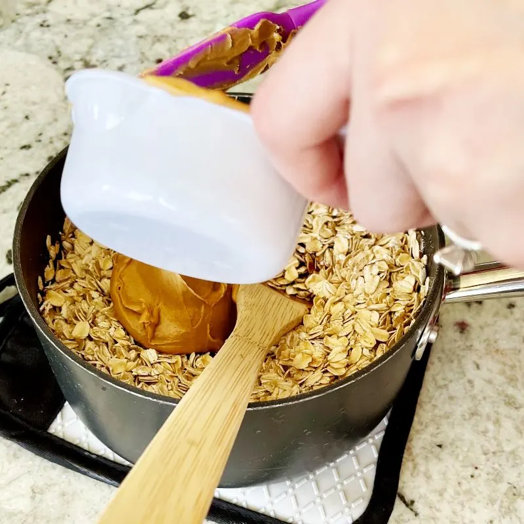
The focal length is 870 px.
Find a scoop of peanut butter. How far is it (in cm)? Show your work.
Pixel: (171, 308)
Edge pixels: (111, 285), (231, 330)
Size in pixels = √((231 − 111)² + (330 − 285)²) = 128 px
Actual size ≈ 6.5 cm
Distance from the camera = focal length × actual size / size in pixels = 870 × 6.5 / 128 = 44.2 cm
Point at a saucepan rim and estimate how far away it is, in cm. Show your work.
Pixel: (131, 389)
Edge pixels: (16, 284), (403, 346)
Size in pixels = √((403 − 16)² + (346 − 284)²) = 392 px
Actual size ≈ 16.6 cm
Distance from the camera = focal length × actual size / size in pixels = 870 × 16.6 / 392 = 36.8 cm
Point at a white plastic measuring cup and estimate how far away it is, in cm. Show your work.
Pixel: (175, 181)
Edge pixels: (67, 93), (291, 254)
Size in pixels = √((291 − 67)² + (254 − 93)²) = 276 px
Actual size ≈ 9.0 cm
Distance from the camera = focal length × actual size / size in pixels = 870 × 9.0 / 276 = 28.4 cm
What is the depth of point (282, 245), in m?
0.297
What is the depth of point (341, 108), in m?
0.249
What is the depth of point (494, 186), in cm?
22.4
